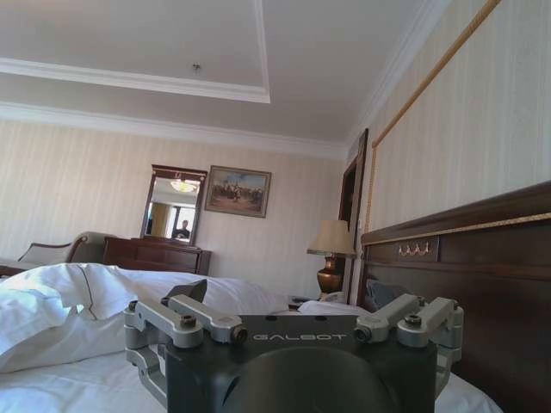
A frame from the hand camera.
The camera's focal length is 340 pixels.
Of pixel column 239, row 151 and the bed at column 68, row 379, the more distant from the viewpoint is pixel column 239, row 151.
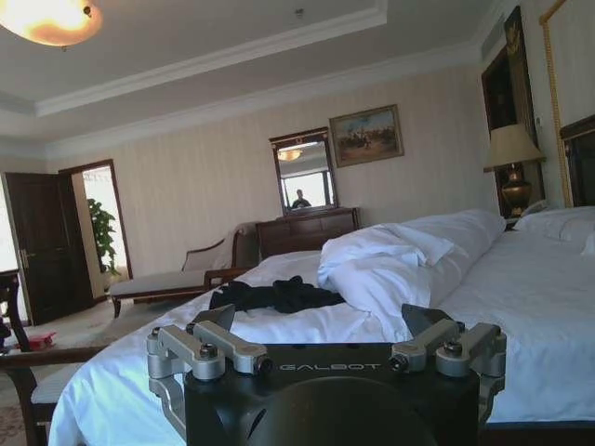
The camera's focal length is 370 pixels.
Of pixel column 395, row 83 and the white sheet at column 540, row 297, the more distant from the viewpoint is pixel column 395, row 83.
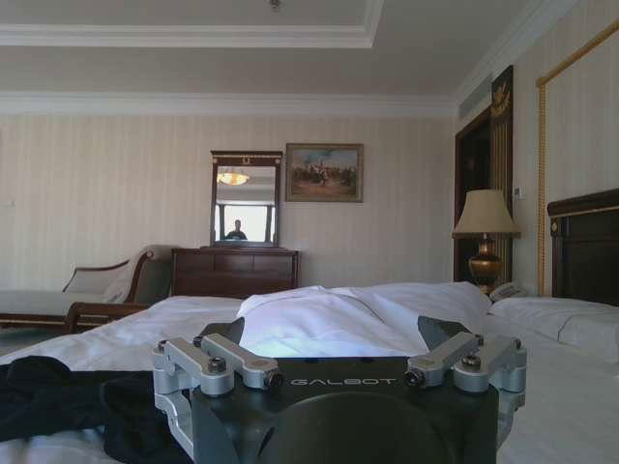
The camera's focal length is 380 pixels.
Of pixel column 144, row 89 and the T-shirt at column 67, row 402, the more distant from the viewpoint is pixel column 144, row 89.
